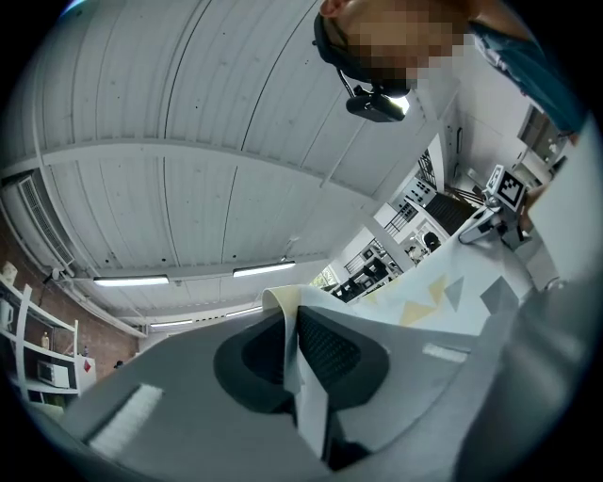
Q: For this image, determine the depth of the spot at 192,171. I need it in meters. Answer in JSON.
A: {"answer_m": 1.167}
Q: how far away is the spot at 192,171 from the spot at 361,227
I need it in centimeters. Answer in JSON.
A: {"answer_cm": 330.8}
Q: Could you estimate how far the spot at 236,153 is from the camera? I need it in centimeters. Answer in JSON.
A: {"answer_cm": 109.7}
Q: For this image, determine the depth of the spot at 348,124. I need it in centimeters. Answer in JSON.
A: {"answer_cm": 142.4}
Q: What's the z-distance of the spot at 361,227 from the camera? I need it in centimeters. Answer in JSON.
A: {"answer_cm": 321.1}
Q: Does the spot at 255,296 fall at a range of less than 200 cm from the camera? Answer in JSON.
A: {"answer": false}
